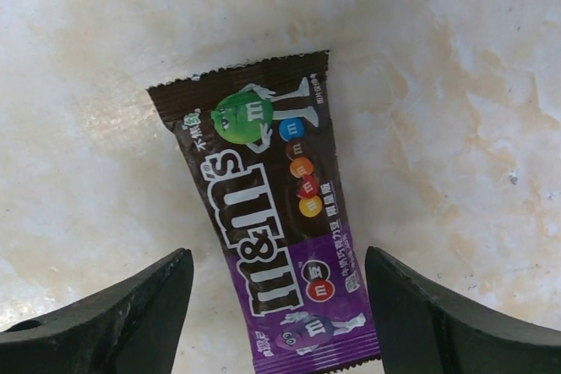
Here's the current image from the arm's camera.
For the fingertips to be even with the purple candy bag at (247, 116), the arm must advance 2.8 cm.
The side offset from the fingertips to the purple candy bag works out to 1.1 cm to the left.
